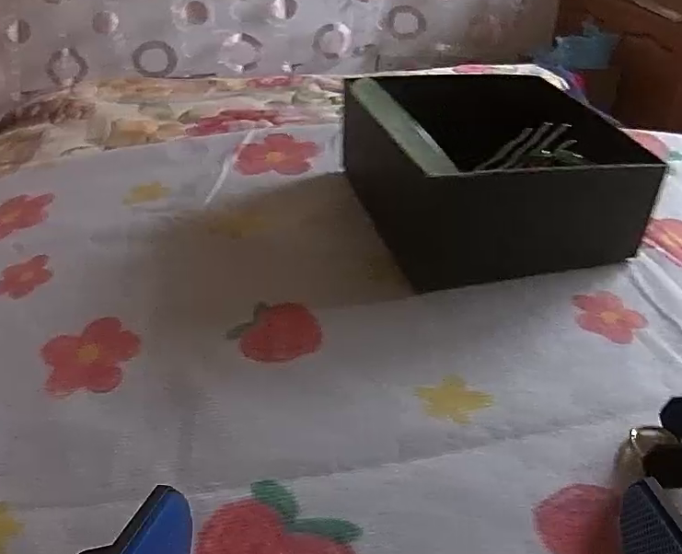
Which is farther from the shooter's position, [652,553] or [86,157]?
[86,157]

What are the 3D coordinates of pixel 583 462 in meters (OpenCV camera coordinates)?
(0.081, 0.062, 0.170)

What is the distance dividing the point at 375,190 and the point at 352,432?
132mm

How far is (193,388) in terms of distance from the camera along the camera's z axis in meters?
0.199

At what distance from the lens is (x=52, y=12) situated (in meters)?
1.675

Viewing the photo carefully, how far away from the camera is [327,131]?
0.384 m

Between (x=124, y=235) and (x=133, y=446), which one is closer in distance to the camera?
(x=133, y=446)

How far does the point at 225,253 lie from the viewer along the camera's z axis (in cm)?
26.8

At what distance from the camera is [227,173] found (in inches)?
13.22

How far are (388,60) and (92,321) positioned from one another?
2.074 metres

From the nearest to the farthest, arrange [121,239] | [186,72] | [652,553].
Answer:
1. [652,553]
2. [121,239]
3. [186,72]

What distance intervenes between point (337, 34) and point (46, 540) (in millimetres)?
2098

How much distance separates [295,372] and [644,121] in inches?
75.35

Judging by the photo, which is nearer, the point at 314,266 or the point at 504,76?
the point at 314,266

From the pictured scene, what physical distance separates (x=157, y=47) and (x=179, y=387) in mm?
1982

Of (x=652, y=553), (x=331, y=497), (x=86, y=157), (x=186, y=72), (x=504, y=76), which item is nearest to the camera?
(x=652, y=553)

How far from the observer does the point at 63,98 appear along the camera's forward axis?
44.72 inches

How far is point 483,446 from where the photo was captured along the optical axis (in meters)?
0.177

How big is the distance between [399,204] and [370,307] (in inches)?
1.85

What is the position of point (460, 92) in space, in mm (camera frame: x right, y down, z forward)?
(68, -110, 318)

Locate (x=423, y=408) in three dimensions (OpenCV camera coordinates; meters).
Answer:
(0.028, 0.045, 0.192)

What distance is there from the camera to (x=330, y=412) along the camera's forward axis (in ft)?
0.625

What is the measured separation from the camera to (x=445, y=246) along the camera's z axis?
0.228 metres
